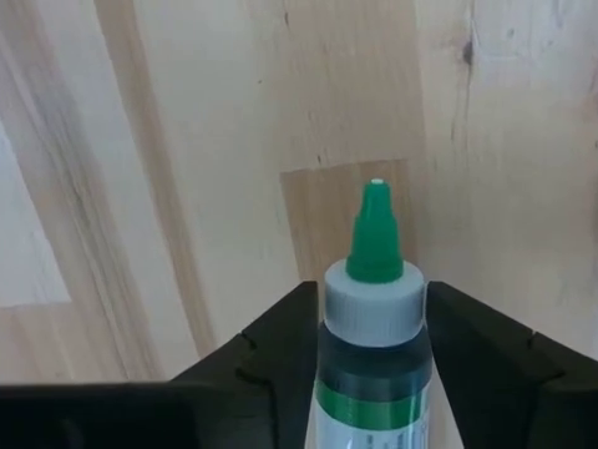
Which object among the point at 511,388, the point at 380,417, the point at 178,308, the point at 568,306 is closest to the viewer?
the point at 511,388

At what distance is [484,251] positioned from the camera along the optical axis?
4.60 inches

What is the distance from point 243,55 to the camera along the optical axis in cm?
11.4

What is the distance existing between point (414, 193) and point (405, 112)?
0.02 meters

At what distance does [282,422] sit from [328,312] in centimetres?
4.0

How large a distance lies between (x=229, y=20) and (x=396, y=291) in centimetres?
8.5

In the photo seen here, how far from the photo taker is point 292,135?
4.66 inches

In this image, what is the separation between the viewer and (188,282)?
0.14 metres

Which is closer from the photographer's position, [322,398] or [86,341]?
[322,398]

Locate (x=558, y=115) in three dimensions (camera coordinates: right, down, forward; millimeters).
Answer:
(69, -29, 101)

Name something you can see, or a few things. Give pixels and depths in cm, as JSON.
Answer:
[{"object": "green-tipped bottle", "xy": [373, 311], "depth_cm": 9.5}]

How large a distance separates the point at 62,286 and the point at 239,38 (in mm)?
109

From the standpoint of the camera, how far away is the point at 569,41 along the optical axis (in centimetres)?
9.6

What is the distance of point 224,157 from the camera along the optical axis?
125 mm

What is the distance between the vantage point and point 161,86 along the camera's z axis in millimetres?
122

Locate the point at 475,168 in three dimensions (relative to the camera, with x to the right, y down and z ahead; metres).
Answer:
(0.050, -0.016, 0.110)

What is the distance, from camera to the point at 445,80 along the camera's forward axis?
4.13 inches
